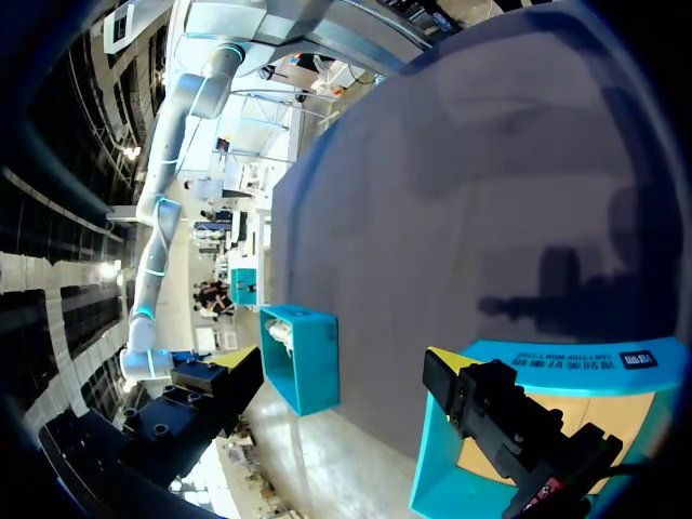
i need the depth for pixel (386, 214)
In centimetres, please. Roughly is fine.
Maybe 49 centimetres.
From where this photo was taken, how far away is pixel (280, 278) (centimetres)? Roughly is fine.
It's 105 centimetres away.
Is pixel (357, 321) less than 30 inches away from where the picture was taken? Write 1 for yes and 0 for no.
1
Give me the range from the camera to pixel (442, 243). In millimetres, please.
Estimated at 373 millimetres.
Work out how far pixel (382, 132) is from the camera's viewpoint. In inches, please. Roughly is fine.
Approximately 19 inches.
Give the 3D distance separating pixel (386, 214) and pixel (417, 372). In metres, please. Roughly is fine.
About 0.34 metres apart.
